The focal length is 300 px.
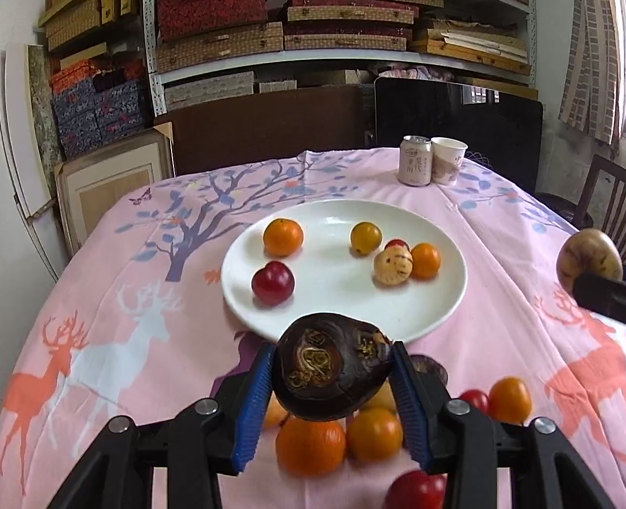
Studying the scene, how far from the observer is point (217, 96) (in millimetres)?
1131

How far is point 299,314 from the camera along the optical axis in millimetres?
283

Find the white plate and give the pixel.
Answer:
(336,306)

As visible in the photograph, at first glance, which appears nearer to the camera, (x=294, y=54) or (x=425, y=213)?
(x=425, y=213)

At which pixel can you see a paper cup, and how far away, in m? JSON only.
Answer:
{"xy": [448, 161], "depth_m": 0.516}

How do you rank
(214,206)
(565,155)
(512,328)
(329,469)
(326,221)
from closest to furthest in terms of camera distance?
(329,469)
(512,328)
(326,221)
(214,206)
(565,155)

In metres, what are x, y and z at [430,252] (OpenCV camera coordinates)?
(0.123, -0.003, 0.301)

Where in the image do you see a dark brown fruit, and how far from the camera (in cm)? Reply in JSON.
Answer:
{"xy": [328, 374], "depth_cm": 9.8}

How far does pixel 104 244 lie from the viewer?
1.435ft

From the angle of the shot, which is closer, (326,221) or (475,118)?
(326,221)

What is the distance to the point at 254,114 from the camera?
115.0cm

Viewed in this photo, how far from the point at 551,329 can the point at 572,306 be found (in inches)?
2.59

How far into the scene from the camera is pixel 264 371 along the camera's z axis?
10.0 cm

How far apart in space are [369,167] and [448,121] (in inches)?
32.47

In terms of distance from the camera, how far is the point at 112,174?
1079 millimetres

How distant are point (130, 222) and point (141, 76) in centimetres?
105.5

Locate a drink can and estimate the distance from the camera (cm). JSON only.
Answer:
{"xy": [415, 160], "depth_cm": 51.9}

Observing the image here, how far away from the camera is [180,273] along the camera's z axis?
359 millimetres

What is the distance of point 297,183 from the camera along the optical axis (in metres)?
0.575

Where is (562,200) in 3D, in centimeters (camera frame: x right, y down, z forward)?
(130.7, -31.6, 117.9)

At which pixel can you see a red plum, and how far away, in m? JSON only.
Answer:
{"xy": [273, 282], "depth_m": 0.278}
